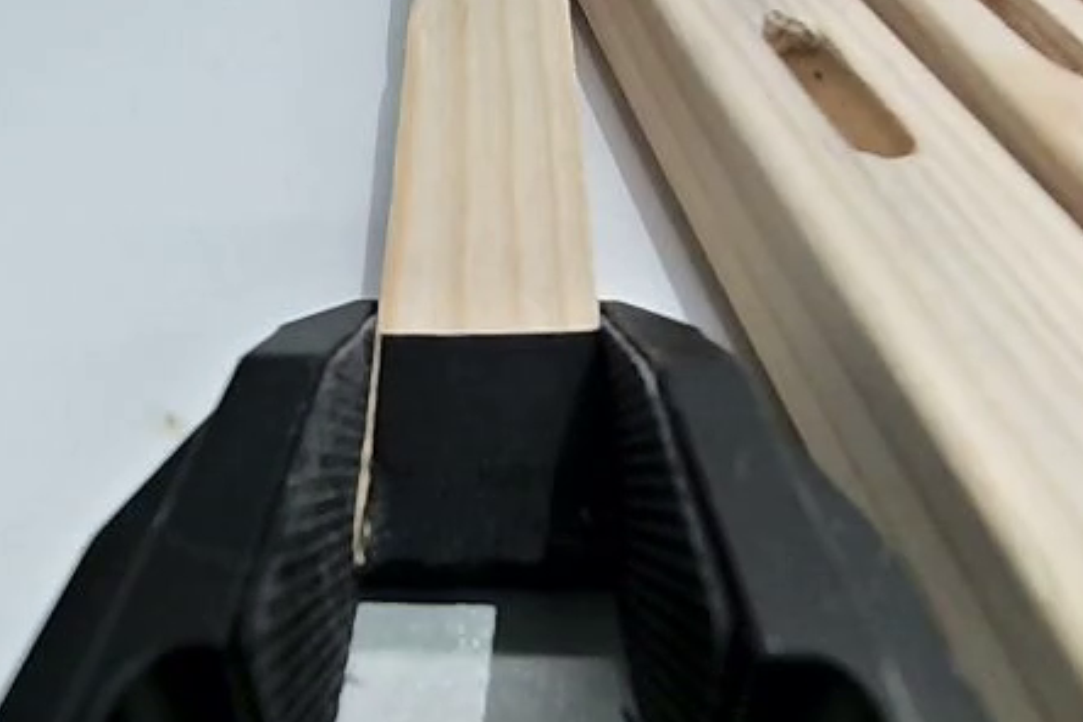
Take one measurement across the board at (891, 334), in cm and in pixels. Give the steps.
Actual size ≈ 4.3 cm
Edge pixels: (787, 400), (1069, 222)
Size in the image = √((1069 - 787)² + (400 - 222)²) = 333 px
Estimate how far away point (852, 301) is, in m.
0.088
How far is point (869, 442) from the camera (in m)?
0.084
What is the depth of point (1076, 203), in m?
0.100
